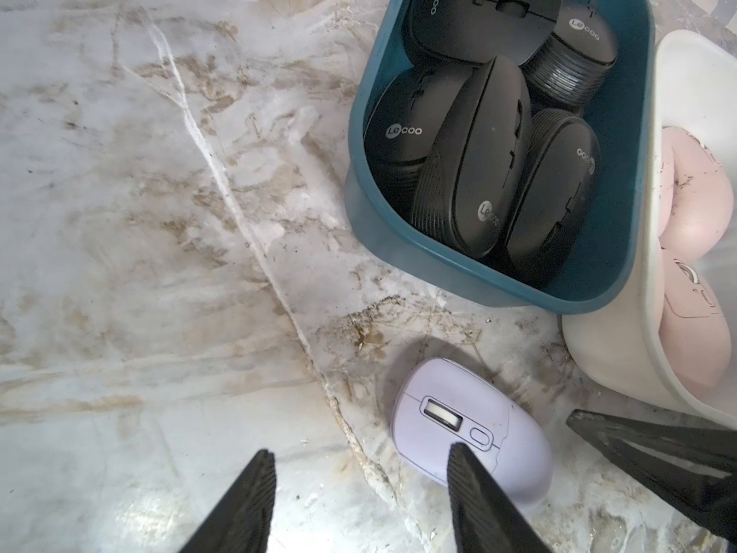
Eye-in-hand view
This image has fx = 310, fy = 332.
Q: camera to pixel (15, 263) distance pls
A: 14.2 centimeters
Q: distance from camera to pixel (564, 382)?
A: 22.4 centimeters
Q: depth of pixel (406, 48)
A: 22.5 centimeters
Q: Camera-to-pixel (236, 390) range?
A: 16.0 centimeters
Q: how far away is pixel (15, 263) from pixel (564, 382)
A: 32.8 centimeters
